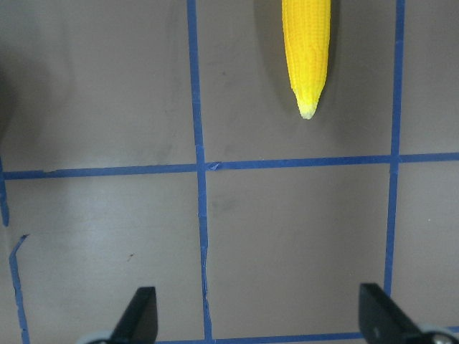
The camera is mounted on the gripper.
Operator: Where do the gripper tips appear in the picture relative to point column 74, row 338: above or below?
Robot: above
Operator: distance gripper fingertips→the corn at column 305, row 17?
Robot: around 11.2 inches
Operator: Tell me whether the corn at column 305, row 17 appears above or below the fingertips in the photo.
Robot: above
